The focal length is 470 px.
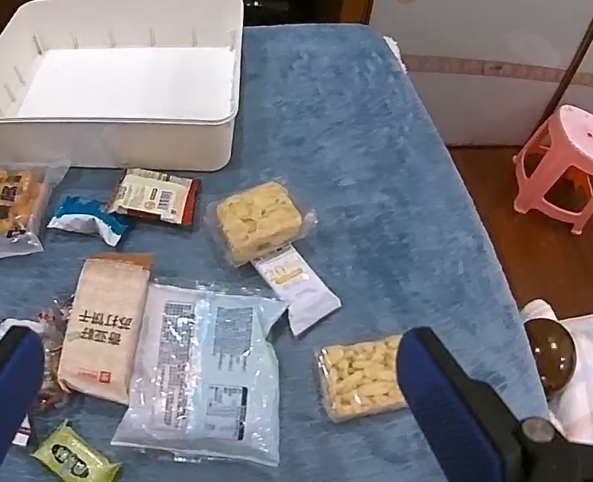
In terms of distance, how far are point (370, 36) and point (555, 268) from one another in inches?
41.56

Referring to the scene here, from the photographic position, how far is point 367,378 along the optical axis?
37.1cm

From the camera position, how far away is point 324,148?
53.1 cm

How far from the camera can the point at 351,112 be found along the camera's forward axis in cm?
56.7

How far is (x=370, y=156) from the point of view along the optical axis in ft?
1.744

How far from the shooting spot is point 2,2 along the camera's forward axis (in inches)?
53.22

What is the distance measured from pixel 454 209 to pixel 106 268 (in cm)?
36.8

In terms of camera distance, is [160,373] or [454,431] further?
[160,373]

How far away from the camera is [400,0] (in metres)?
0.995

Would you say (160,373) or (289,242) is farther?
(289,242)

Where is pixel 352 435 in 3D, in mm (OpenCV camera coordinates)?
(52, 164, 371)

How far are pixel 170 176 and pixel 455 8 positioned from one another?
92.9 cm

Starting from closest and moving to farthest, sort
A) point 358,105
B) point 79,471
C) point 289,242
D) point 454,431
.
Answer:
1. point 454,431
2. point 79,471
3. point 289,242
4. point 358,105

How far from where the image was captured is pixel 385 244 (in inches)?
18.59

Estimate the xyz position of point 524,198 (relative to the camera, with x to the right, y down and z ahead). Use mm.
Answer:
(738, -118, 1371)

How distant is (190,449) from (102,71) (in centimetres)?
49.3

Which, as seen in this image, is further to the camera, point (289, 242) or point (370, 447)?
point (289, 242)

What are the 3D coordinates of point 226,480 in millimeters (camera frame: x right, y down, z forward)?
(-49, 195, 341)

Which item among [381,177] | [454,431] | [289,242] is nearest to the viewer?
[454,431]

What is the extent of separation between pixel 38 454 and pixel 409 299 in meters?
0.361

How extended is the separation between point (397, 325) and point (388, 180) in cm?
17.0

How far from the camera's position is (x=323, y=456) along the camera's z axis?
0.360 metres

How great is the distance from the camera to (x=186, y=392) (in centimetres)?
34.2
